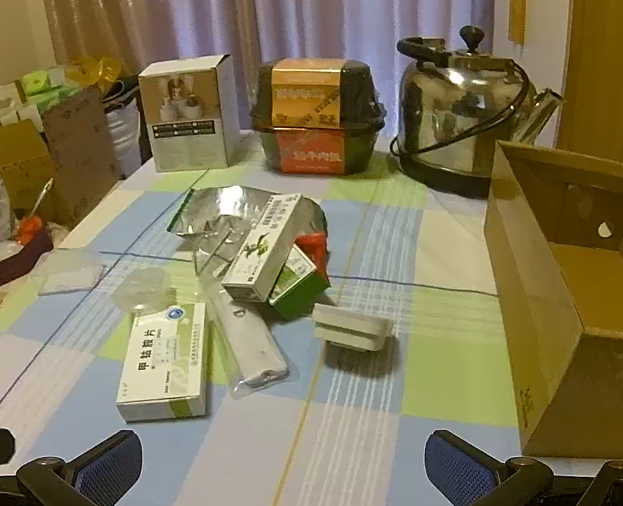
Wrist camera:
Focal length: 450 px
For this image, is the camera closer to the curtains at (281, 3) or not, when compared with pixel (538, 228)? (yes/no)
No
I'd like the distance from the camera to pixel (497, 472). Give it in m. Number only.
0.085
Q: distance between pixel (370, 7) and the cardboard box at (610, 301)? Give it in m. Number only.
1.364
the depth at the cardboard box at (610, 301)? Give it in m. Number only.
0.436
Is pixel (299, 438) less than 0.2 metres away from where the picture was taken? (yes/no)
No
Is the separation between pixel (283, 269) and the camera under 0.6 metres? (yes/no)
Yes
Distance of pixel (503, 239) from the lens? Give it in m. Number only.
0.438
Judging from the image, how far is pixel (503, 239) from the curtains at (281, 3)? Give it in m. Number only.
1.397
